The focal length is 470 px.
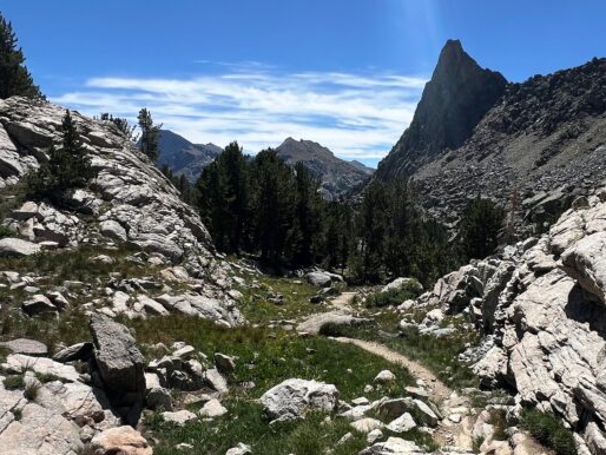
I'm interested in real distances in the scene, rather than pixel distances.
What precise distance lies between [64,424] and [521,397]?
13.0m

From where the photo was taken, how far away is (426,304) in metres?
35.3

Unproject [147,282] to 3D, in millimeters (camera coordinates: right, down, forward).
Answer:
(-8682, 3381, 29162)

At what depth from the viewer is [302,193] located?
72.2 meters

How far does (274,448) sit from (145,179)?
38064mm

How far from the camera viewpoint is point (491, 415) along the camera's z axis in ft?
44.0

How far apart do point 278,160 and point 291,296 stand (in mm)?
33907

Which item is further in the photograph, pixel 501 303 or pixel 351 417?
pixel 501 303

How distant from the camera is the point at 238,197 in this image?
67711 millimetres

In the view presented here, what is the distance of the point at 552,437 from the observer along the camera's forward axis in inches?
435

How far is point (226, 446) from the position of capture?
12898 mm

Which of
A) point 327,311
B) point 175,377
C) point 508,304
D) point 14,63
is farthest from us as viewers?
point 14,63

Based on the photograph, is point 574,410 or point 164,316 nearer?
point 574,410

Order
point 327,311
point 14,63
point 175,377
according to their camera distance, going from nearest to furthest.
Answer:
point 175,377 → point 327,311 → point 14,63

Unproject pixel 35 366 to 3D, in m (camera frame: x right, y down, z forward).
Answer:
(-7.71, 4.22, 15.16)

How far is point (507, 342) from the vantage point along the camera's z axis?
17.4 m

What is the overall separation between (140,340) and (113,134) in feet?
119

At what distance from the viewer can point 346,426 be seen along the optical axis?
12896mm

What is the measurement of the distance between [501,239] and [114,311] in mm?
48389

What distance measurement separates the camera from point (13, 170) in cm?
3931

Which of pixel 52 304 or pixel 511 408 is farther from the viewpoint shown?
pixel 52 304

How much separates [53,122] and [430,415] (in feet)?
150

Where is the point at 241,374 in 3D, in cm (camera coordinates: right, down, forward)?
(-226, 594, 1903)
